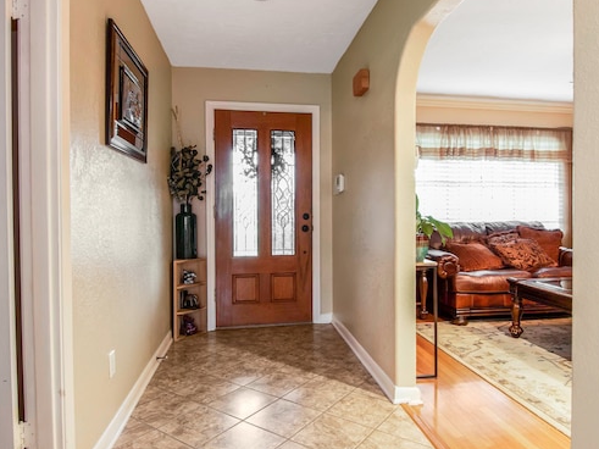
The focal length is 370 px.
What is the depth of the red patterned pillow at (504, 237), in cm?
443.0
